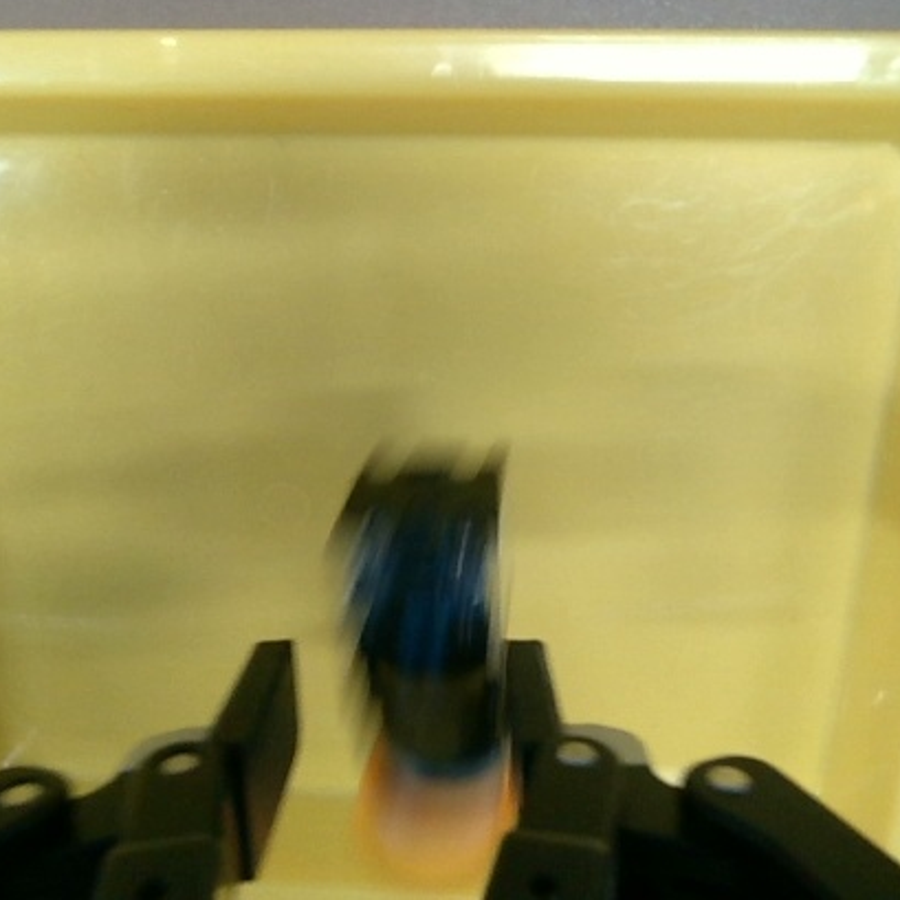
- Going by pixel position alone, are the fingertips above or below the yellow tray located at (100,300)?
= below
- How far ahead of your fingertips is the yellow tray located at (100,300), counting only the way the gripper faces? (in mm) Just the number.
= 85
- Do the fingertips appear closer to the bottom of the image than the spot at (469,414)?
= yes
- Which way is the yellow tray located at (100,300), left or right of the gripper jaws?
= left
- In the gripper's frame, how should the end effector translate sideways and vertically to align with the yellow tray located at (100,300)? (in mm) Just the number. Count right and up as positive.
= -88, 72
